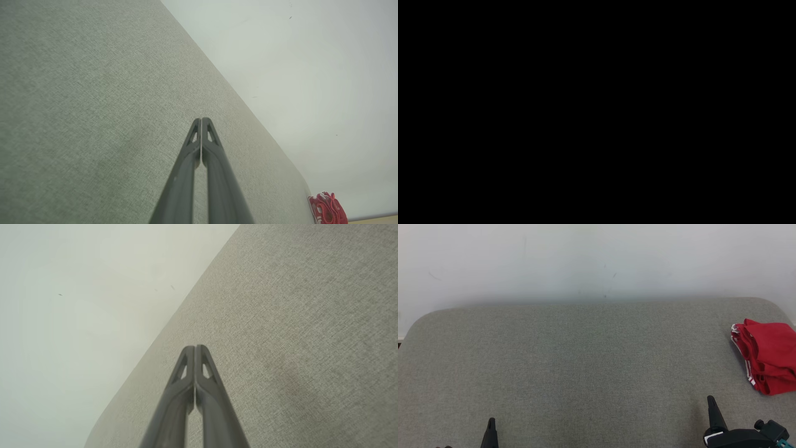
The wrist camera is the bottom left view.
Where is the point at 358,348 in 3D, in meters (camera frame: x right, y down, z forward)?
(0.113, 0.009, 0.144)

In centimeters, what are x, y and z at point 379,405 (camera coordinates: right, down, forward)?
(10.9, 4.2, 11.9)

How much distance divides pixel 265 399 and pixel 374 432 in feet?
0.268

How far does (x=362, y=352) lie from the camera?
140mm

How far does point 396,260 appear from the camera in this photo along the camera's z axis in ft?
0.483

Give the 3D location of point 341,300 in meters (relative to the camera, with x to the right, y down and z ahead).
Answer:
(0.115, -0.028, 0.167)

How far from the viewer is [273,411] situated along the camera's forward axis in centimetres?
17.2

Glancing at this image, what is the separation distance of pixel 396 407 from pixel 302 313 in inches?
3.93

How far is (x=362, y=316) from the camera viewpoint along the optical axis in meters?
0.151

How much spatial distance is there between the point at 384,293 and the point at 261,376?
0.114 meters

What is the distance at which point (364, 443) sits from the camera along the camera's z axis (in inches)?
4.57

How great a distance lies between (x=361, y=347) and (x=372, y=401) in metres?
0.039

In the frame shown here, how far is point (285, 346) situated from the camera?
0.193 metres

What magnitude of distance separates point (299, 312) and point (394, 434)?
0.375 feet

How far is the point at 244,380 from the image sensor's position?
0.213m

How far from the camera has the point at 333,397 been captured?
0.141m

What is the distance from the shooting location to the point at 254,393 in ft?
0.640
